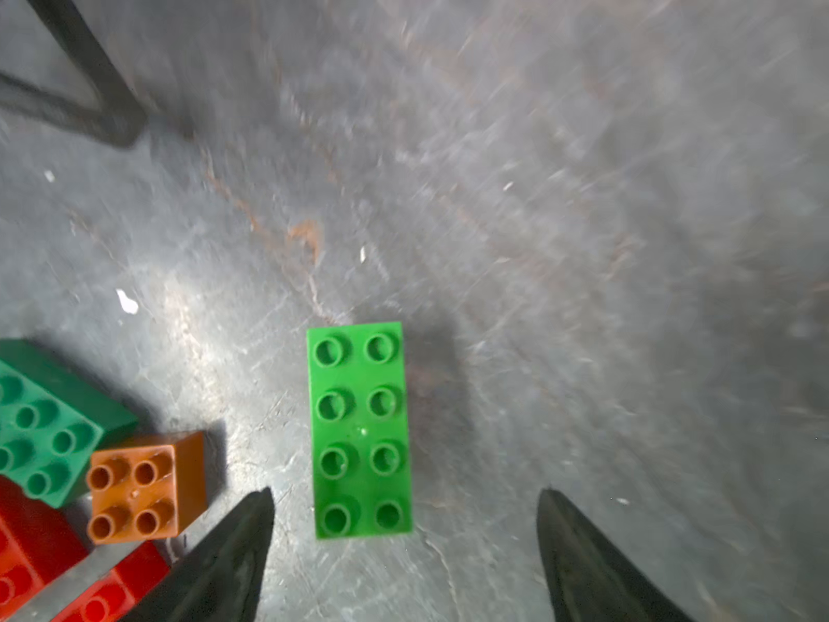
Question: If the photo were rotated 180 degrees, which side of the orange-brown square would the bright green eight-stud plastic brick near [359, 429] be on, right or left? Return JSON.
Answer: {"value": "left"}

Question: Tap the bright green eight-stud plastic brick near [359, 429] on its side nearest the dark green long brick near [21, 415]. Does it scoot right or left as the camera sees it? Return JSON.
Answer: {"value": "right"}

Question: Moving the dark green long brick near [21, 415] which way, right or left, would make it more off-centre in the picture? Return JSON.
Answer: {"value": "left"}

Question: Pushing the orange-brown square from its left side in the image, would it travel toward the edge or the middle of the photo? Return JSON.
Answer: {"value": "the middle"}

